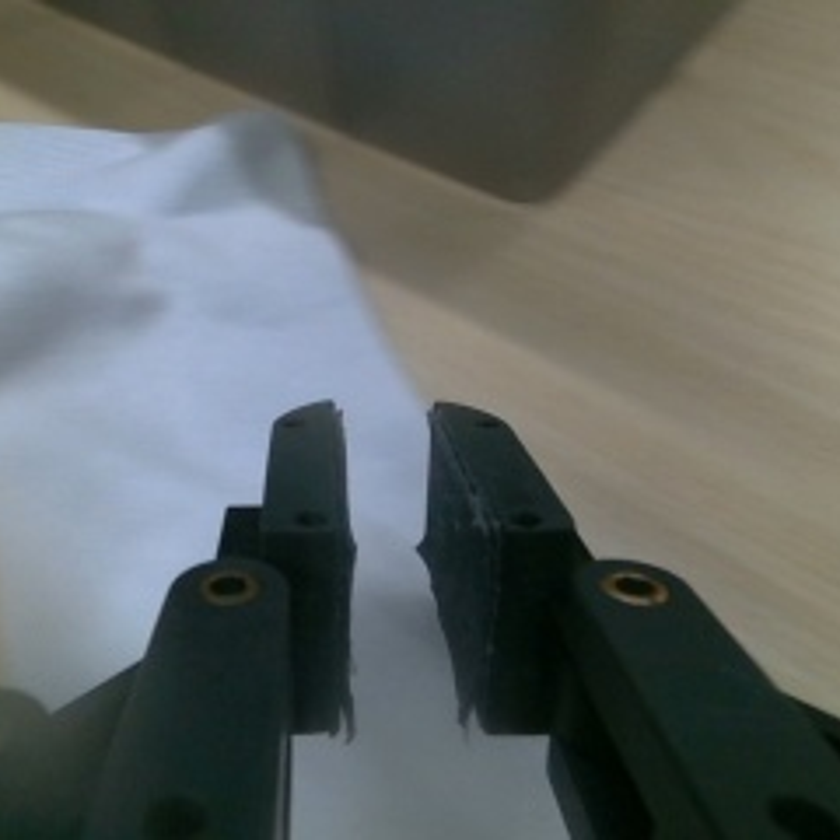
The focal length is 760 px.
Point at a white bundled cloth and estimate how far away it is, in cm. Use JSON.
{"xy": [152, 302], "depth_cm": 15.5}
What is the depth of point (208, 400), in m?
0.136
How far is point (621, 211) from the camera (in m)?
0.168
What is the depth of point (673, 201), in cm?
16.8
